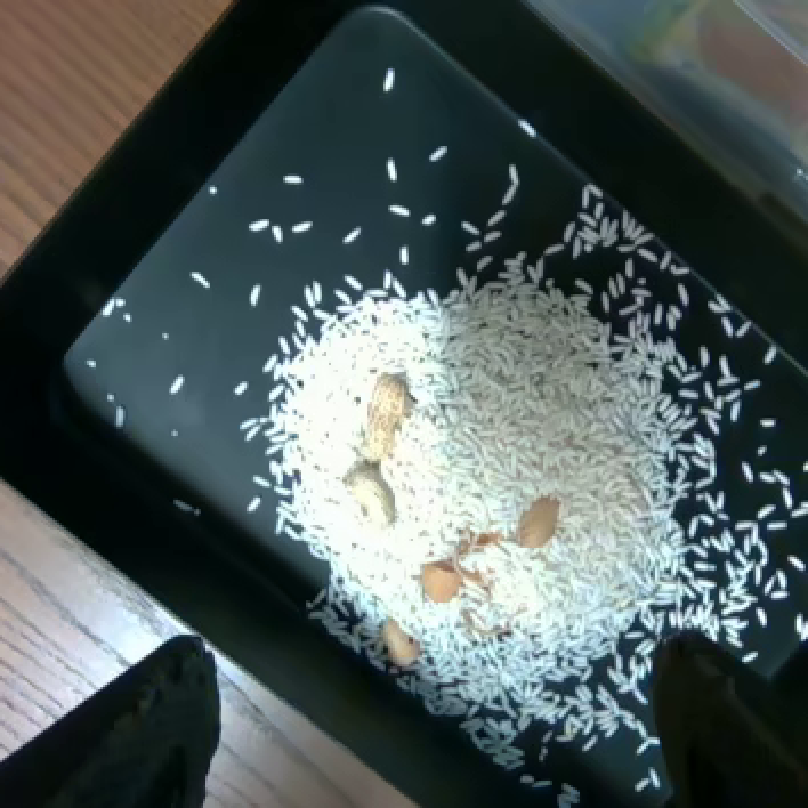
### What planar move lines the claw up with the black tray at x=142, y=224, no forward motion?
About 3.4 inches to the left and 1.0 inches up.

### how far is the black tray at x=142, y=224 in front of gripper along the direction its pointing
Around 6.1 inches to go.

